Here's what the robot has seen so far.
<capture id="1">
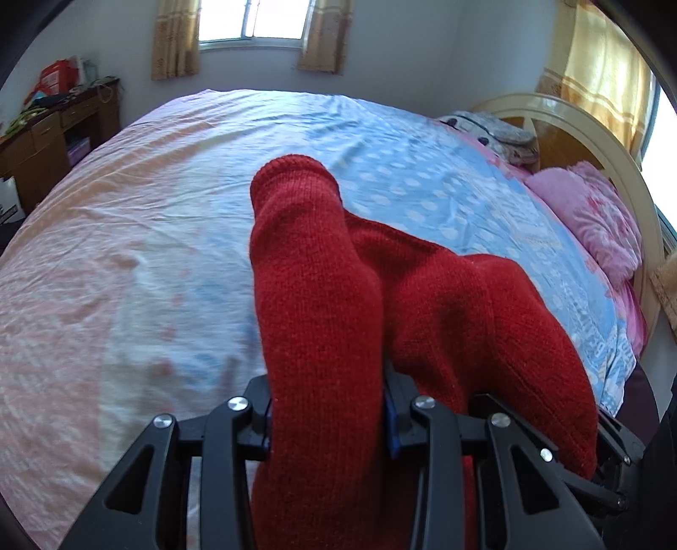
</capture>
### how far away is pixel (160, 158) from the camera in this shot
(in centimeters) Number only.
34.0

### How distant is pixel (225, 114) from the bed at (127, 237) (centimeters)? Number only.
57.2

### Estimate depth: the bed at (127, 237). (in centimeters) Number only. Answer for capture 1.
22.6

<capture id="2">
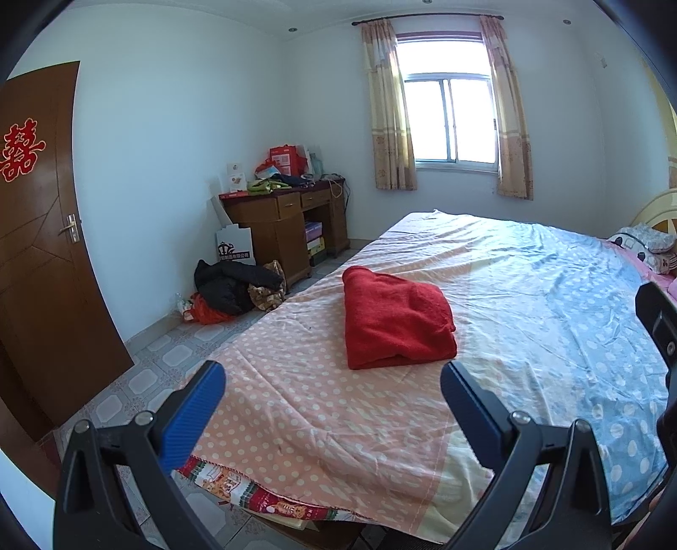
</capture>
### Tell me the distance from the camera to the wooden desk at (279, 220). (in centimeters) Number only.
175.5

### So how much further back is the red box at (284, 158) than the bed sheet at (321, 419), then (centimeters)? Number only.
186.1

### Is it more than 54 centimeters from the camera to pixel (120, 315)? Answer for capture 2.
Yes

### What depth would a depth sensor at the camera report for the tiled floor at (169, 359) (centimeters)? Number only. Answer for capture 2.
129.1

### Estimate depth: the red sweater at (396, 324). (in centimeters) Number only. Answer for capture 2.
39.1

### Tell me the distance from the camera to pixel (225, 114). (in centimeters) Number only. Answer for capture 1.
58.3

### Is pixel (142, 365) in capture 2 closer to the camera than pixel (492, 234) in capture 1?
No

